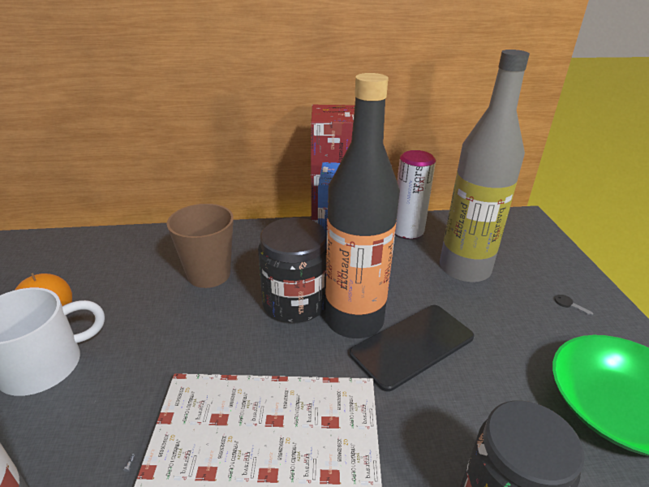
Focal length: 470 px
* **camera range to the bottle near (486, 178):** 57.7 centimetres.
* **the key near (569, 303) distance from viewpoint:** 62.7 centimetres.
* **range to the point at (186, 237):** 58.4 centimetres.
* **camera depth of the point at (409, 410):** 48.9 centimetres.
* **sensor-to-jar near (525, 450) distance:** 33.6 centimetres.
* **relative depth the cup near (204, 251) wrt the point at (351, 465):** 17.8 centimetres.
